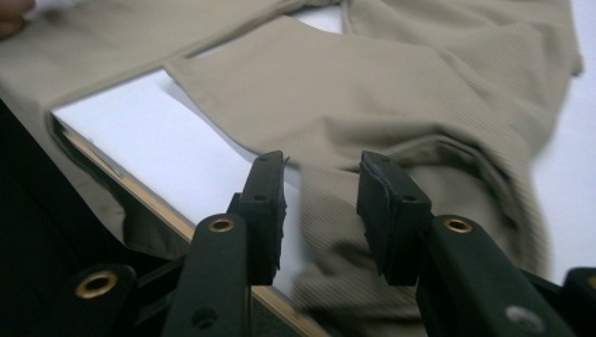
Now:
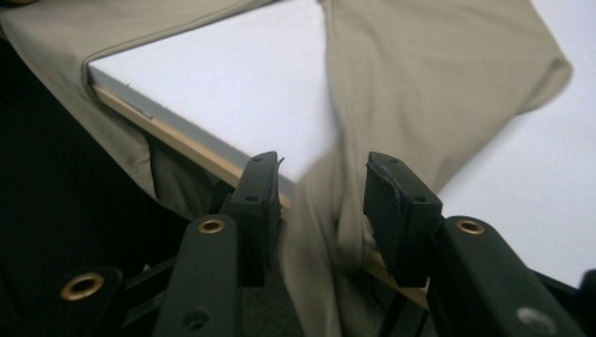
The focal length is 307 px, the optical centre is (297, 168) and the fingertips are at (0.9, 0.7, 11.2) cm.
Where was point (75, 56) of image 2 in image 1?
[38, 104]
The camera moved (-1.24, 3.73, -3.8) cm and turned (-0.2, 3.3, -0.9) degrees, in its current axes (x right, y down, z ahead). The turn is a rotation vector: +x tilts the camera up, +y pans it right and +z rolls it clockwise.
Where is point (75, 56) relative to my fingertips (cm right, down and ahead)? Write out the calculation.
Same point in image 1: (38, 104)
Lens distortion: small
Corrected for the turn = (38, 104) rotated by (0.2, -3.3, 0.9) degrees = (7, 95)
Shift in x = 7 - 75 = -68 px
Pixels from centre = 7 - 297 = -290 px
Depth = (focal length * move right - pixels from centre * move ahead) / shift = (307 * (-1.24) - (-290) * (-3.8)) / (-68) = (-380.68 - 1102) / (-68) = -1482.68 / (-68) = 21.8 cm
Right of the camera ≈ -16.0 cm
Down from the camera ≈ -8.0 cm
Offset = (right, down, depth) - fingertips = (-16.0, -8.0, 21.8) - (0.9, 0.7, 11.2) = (-16.9, -8.7, 10.6) cm
Between the fingers? no
